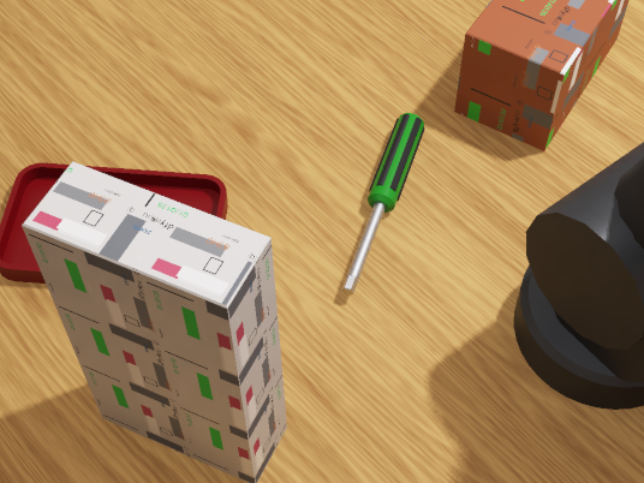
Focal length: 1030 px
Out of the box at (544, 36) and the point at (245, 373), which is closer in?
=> the point at (245, 373)
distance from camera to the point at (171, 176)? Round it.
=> 67 centimetres
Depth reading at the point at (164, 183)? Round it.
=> 68 centimetres
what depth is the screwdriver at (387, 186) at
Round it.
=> 66 centimetres
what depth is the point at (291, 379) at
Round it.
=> 60 centimetres
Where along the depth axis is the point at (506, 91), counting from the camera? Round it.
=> 68 centimetres
